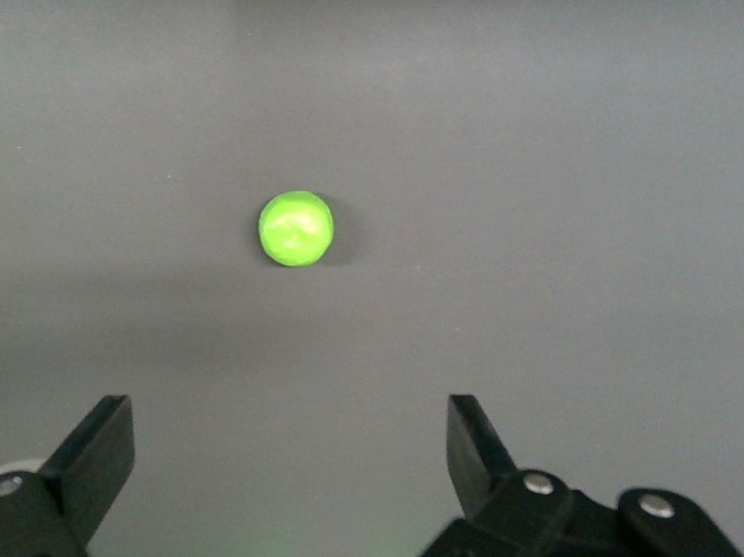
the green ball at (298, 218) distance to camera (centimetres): 52.7
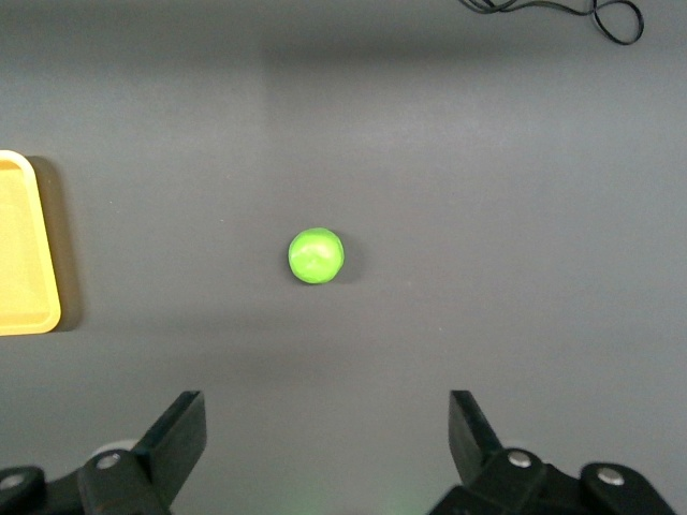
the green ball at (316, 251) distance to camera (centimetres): 54.6
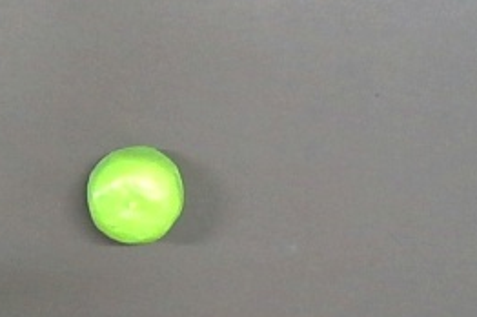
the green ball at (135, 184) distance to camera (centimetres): 53.0
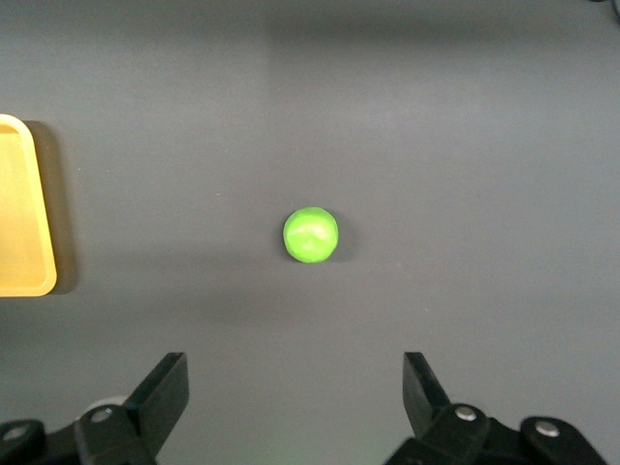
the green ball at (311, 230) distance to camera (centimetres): 49.2
